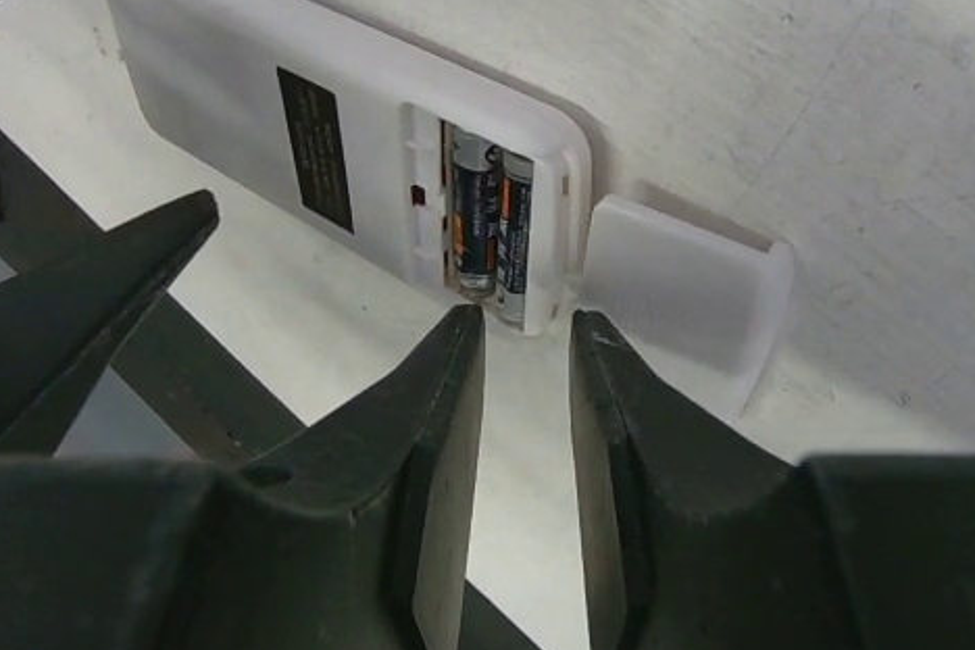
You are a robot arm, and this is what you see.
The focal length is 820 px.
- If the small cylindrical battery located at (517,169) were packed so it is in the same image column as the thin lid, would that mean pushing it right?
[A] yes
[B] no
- [A]
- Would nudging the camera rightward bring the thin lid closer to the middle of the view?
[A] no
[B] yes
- [B]
